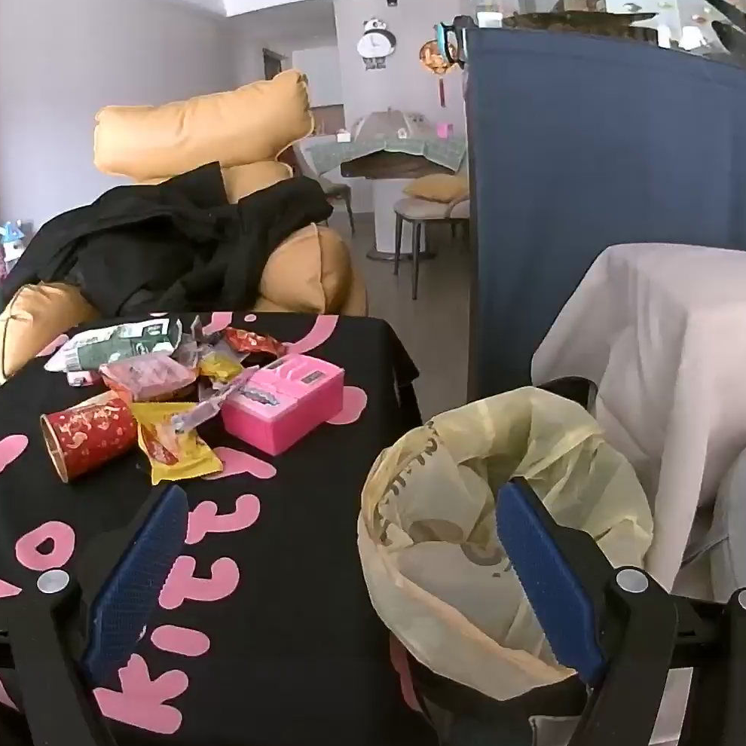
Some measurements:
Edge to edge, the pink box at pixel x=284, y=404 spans 8.2 cm.
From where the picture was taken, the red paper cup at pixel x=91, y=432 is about 37.6 cm away.
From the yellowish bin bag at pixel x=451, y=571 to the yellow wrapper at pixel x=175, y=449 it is 27.6 cm.
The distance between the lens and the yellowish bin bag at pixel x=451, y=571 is 26.0 cm.
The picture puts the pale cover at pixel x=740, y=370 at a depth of 28.0 cm.
